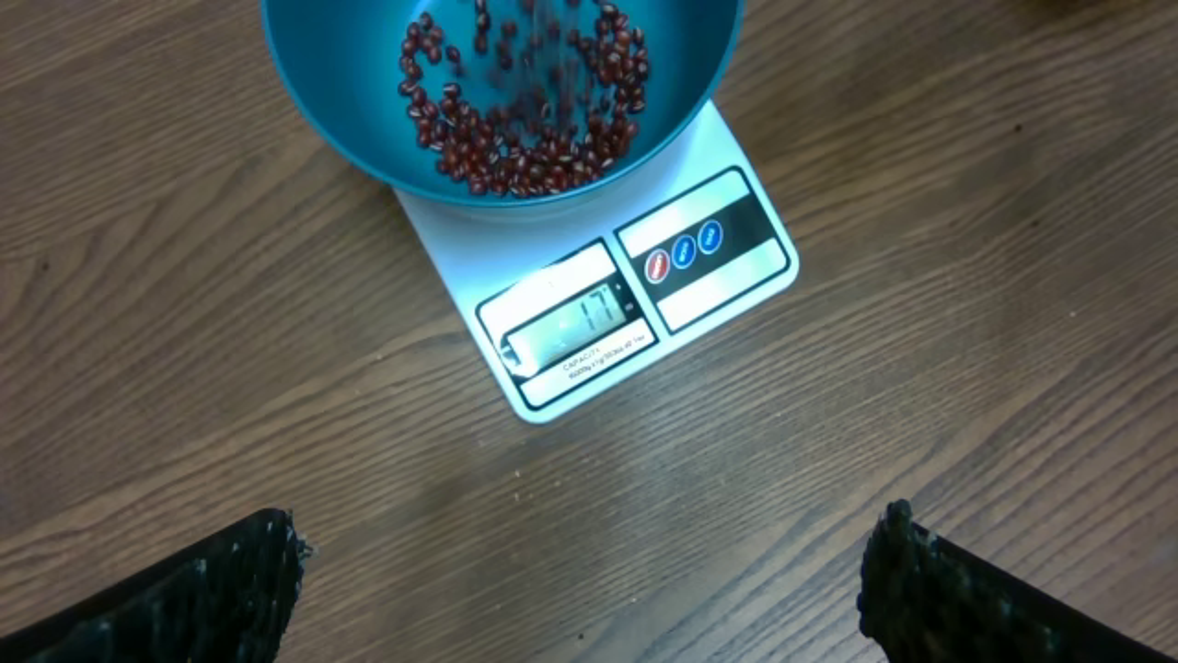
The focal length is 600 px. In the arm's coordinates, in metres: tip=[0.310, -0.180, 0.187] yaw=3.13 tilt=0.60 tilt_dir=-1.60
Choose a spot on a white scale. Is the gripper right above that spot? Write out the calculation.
White scale: pixel (599, 277)
Where the gripper would land: (584, 459)
Gap right in the image ~ 0.006 m
Gap up in the image ~ 0.084 m
Image right, in the arm's axes = (cos(yaw), sin(yaw)) = (cos(3.13), sin(3.13)) = (-1.000, 0.012)
Image up, in the arm's axes = (-sin(yaw), cos(yaw)) = (-0.012, -1.000)
Move = gap right * image right + gap up * image up = 0.006 * (-1.000, 0.012) + 0.084 * (-0.012, -1.000) = (-0.007, -0.084) m
New position = tip + move = (0.310, -0.180) + (-0.007, -0.084) = (0.303, -0.264) m
Length of the move = sqrt((-0.007)**2 + (-0.084)**2) = 0.084 m
Lined up (within 0.02 m)? 0.084 >= 0.02, so no
